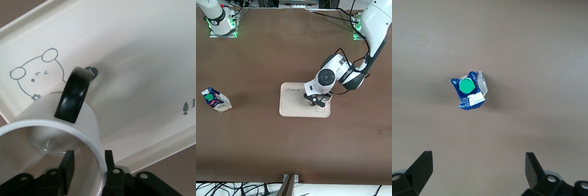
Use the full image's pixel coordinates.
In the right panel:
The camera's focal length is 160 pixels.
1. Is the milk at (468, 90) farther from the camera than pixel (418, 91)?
No
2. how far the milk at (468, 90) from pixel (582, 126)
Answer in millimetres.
I get 453 mm.
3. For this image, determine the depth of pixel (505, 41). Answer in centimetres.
Close to 51.6 cm.
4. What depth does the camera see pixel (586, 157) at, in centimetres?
Looks like 57.4 cm.
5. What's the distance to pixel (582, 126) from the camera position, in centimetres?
It's 55.7 cm away.
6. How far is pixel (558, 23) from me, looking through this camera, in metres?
0.508 m or so.
